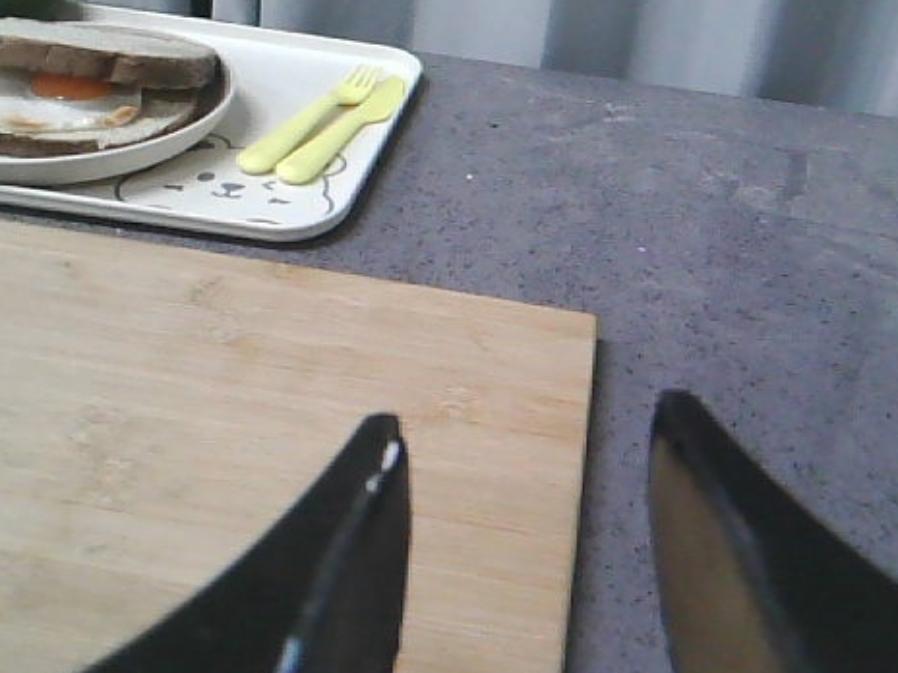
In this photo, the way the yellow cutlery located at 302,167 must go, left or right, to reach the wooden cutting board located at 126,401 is left.
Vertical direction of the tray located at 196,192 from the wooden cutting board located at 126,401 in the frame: up
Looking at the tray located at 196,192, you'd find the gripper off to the right in this shot.
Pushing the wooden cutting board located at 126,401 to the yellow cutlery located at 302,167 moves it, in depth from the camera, farther
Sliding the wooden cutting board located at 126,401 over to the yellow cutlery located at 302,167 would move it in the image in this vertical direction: up.
